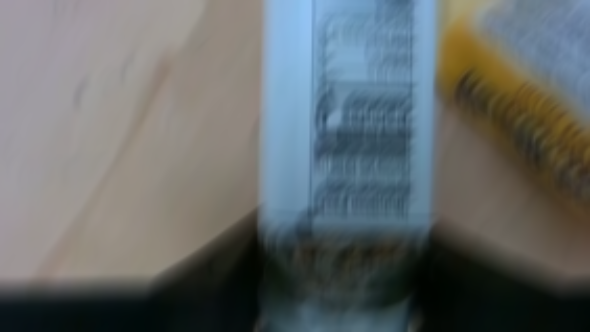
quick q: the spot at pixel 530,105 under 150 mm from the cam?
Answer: Yes
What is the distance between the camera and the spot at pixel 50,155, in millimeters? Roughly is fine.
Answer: About 115 mm
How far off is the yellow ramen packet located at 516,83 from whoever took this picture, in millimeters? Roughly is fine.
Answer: About 90 mm
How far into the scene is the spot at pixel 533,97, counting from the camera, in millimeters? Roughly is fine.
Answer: About 87 mm
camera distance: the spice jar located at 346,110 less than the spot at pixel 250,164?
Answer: Yes
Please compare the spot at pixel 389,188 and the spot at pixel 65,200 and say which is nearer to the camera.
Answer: The spot at pixel 389,188
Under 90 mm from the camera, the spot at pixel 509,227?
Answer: No
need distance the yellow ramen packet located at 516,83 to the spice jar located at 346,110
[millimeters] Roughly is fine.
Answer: About 61 mm
